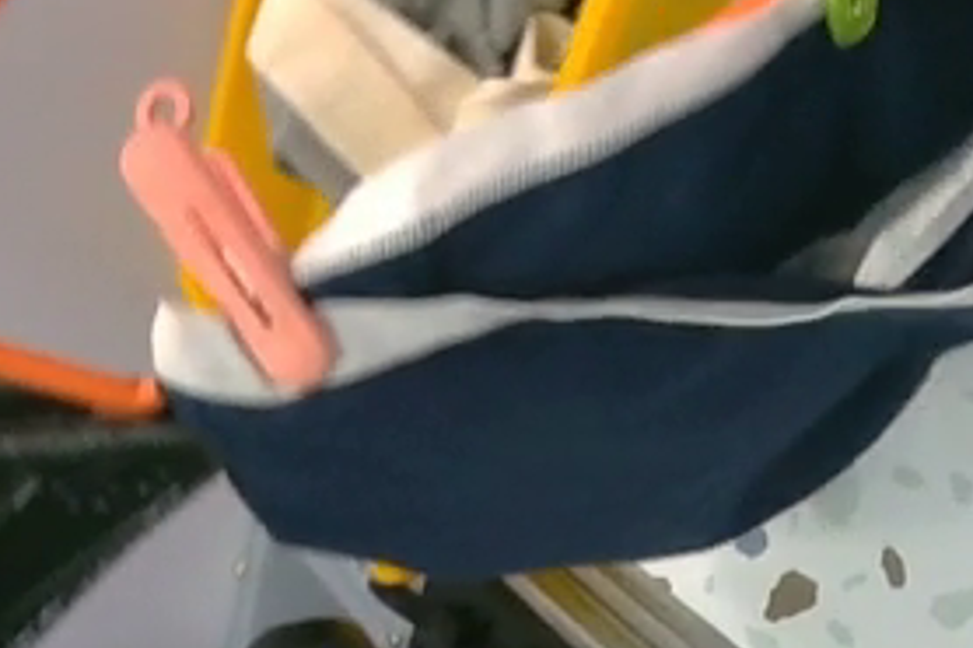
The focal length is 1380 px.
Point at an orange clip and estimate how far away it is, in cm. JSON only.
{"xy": [190, 194], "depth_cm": 26.1}
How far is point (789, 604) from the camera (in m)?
0.47
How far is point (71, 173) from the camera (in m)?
0.64
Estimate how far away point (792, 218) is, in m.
0.29
